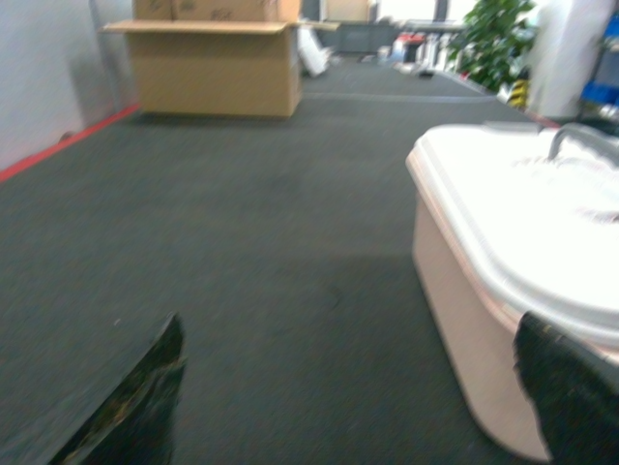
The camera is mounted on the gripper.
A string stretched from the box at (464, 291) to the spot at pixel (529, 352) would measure 21.4 cm.
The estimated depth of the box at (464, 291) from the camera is 29.9 cm.
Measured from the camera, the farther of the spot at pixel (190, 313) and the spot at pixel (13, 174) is the spot at pixel (13, 174).
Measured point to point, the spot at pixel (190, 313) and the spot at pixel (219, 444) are 16.1 cm apart.
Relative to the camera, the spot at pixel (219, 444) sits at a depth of 29.6 cm.
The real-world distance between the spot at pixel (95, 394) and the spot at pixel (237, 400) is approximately 28.2 cm.
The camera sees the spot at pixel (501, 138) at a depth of 42.1 cm.
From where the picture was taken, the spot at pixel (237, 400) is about 32.9 cm away.
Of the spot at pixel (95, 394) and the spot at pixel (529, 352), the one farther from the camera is the spot at pixel (529, 352).
